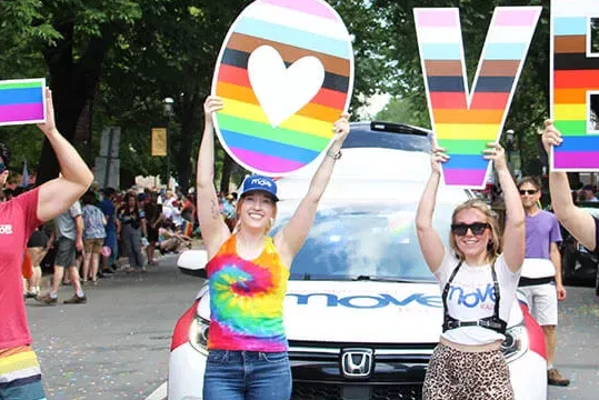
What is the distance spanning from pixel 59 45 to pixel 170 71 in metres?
2.36

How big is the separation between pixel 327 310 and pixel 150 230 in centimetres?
2951

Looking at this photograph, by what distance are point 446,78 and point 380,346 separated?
1457 millimetres

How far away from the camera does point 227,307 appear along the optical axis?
5.94 m

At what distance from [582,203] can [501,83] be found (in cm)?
2305

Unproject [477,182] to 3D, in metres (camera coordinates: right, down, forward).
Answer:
(0.80, -0.08, 6.33)

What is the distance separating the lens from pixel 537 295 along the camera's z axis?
11507mm

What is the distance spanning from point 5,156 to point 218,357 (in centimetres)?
126

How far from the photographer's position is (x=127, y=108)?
43.8 metres

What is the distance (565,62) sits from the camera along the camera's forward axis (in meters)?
6.28

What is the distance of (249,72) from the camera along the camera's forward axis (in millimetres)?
6510

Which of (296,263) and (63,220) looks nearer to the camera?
(296,263)

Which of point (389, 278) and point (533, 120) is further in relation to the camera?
point (533, 120)

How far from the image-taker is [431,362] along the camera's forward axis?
603 cm

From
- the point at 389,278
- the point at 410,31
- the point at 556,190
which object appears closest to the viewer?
the point at 556,190

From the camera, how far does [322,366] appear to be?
7101 mm

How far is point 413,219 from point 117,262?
25294 millimetres

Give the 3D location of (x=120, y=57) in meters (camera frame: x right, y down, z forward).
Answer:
(-4.01, -3.20, 31.36)

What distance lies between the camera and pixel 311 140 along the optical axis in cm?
643

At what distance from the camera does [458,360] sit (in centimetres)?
590

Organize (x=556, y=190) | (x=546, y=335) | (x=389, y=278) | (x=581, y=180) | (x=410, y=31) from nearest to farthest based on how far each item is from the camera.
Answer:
(x=556, y=190) → (x=389, y=278) → (x=546, y=335) → (x=410, y=31) → (x=581, y=180)

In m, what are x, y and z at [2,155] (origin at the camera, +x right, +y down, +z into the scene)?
(-1.27, -0.19, 6.01)

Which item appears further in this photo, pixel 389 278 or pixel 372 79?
pixel 372 79
